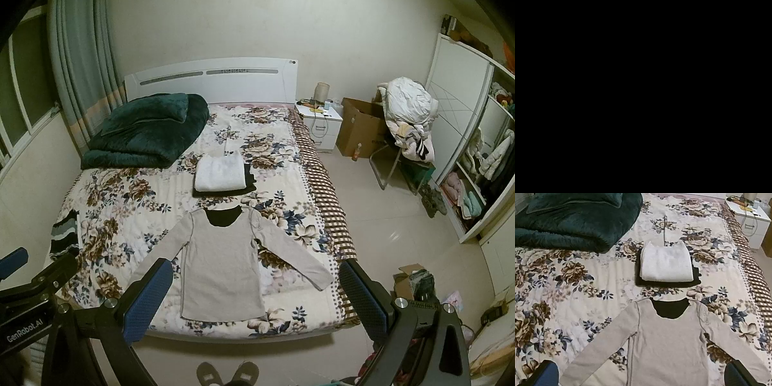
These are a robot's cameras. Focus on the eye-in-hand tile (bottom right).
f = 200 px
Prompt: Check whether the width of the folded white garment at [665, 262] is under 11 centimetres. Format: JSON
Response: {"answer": false}

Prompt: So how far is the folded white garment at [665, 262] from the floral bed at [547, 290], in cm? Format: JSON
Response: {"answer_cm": 57.8}

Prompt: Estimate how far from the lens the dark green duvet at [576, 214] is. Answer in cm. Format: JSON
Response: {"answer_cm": 105.0}

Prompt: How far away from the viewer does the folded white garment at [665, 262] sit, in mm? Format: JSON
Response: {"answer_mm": 912}

